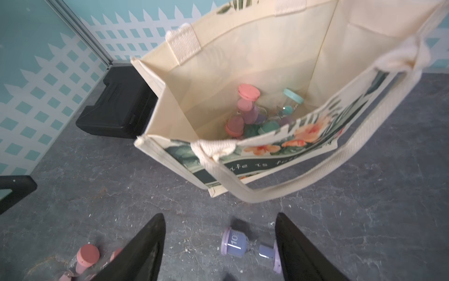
is the bagged hourglasses at column 245, row 106 on the gripper's right side
(Y/N) Y
How far is the bagged hourglasses at column 245, row 106 in front of your fingers, counting only the direction they point? 24.4 cm
